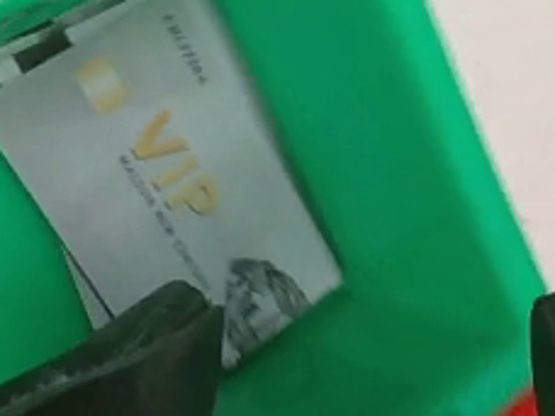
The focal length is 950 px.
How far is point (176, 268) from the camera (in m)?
0.227
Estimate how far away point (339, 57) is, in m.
0.196
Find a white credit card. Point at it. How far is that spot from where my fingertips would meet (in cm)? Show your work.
Where the fingertips would meet: at (366, 305), depth ≈ 14.9 cm
White credit card: at (130, 120), depth ≈ 21.9 cm
Forward = object depth - fingertip depth = 21.9 - 14.9 = 7.0 cm
Right of the fingertips ≈ -5.5 cm
Down from the fingertips ≈ -3.4 cm
Total distance = √(forward² + right² + down²) = √(7.0² + (-5.5)² + (-3.4)²) = 9.5 cm
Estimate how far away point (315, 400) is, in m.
0.210
